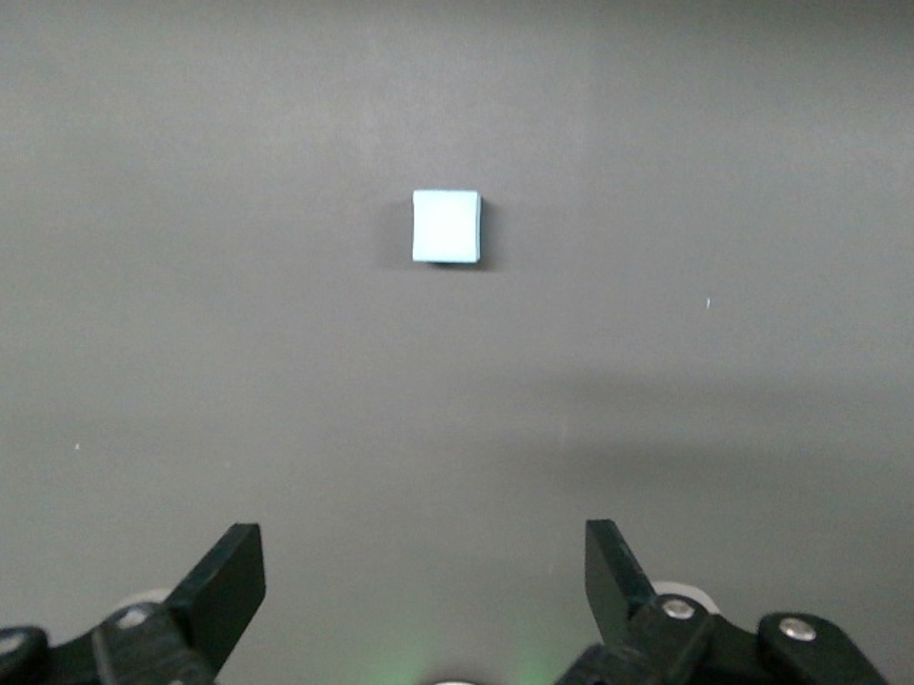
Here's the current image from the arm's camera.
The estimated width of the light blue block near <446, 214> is 5.9 cm.
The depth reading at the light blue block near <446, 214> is 50.3 cm.
